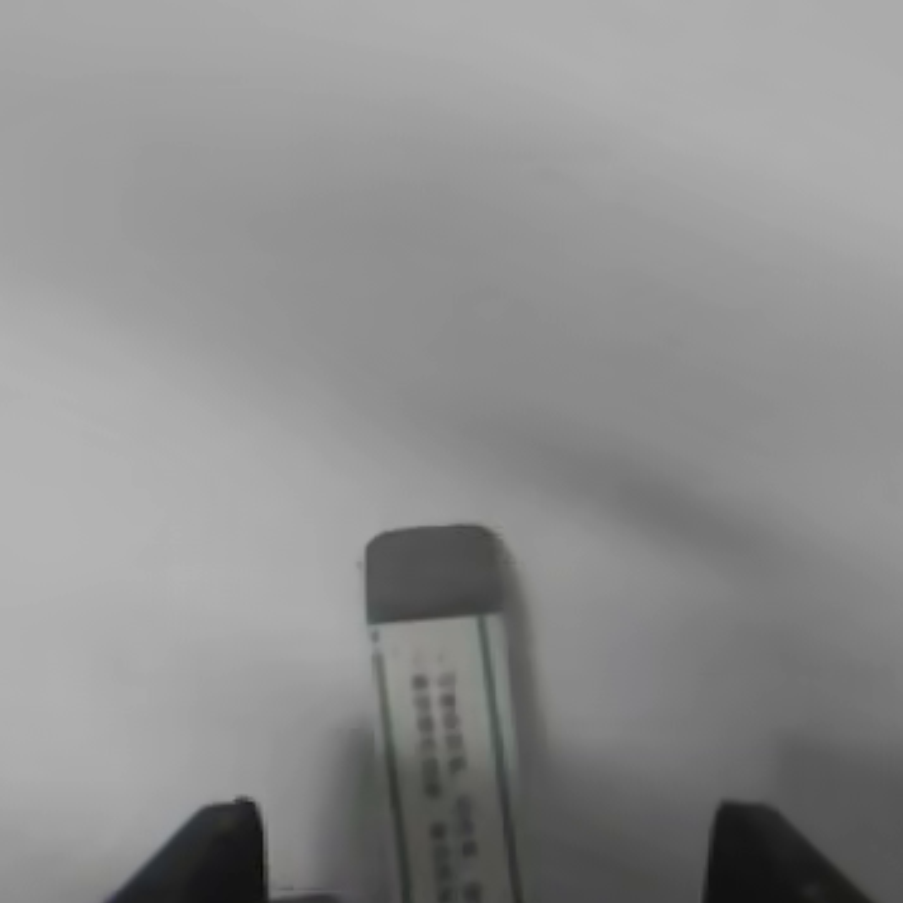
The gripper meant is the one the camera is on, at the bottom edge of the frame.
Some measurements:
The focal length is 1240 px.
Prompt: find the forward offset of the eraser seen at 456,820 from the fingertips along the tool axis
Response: Around 2.2 centimeters forward.

